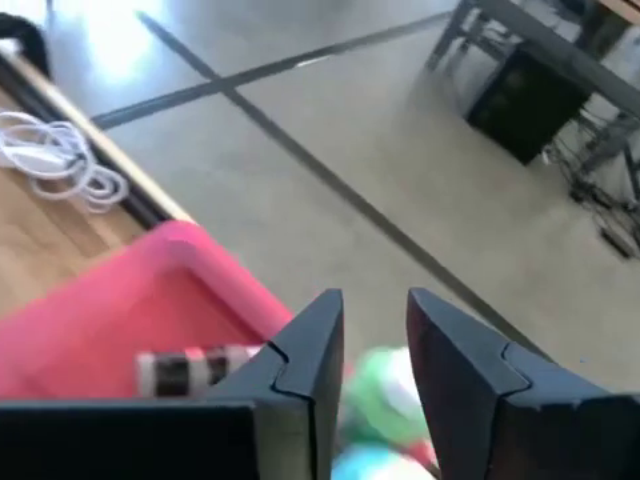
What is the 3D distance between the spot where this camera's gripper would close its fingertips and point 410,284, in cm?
156.0

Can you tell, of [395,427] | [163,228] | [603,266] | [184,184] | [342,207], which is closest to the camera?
[395,427]

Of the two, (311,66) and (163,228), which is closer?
(163,228)

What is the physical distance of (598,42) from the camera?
2.51 m

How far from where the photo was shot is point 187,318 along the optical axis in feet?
1.20

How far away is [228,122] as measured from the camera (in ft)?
6.03

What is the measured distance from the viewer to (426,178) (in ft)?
6.76

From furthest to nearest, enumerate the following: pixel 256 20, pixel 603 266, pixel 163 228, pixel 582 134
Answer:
pixel 582 134
pixel 256 20
pixel 603 266
pixel 163 228

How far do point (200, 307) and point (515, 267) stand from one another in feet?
5.89

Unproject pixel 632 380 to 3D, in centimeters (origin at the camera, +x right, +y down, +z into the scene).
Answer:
(128.2, 57.8, 170.5)

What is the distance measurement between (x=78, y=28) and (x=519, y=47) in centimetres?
206.1

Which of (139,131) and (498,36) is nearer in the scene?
(139,131)

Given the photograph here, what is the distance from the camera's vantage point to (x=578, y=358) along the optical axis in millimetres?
1683

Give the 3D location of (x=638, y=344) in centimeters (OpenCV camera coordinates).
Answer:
(141.0, 46.5, 184.2)

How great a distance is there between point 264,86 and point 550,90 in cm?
144.0

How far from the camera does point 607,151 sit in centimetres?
240.7

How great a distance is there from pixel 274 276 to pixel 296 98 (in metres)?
1.04

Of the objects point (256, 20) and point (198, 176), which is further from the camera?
point (256, 20)

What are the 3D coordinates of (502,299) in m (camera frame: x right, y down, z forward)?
(0.745, 0.243, 1.740)

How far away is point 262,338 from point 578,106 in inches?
91.93

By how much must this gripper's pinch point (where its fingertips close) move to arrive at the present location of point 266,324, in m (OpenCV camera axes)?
(-0.059, 0.050, 0.240)

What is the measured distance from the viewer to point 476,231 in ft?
6.40

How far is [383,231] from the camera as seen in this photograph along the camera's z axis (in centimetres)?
175.4

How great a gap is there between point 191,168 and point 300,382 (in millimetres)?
1648

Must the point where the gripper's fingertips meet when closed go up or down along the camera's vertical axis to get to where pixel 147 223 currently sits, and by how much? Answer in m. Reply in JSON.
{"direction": "up", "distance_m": 0.033}

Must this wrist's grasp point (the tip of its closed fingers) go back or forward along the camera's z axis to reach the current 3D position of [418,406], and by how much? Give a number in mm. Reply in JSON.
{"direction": "forward", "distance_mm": 103}

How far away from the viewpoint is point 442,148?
7.411ft
